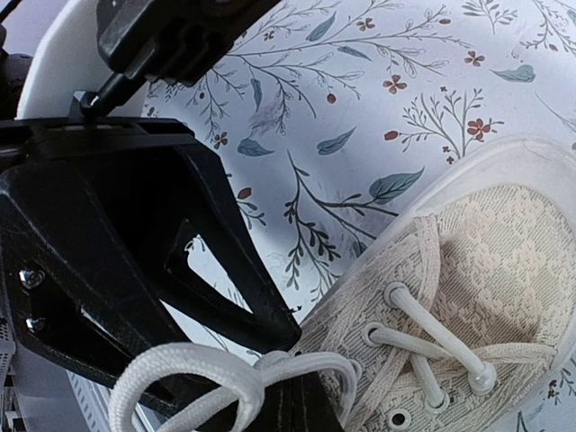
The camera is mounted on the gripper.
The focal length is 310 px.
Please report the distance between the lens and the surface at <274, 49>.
22.6 cm, roughly.
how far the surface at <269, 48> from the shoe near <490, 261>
Around 22.4 cm.
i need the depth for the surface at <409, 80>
That's 16.4 cm.
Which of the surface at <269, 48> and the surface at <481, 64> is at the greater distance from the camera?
The surface at <269, 48> is more distant.
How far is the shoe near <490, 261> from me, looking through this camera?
It's roughly 9.5 cm from the lens.
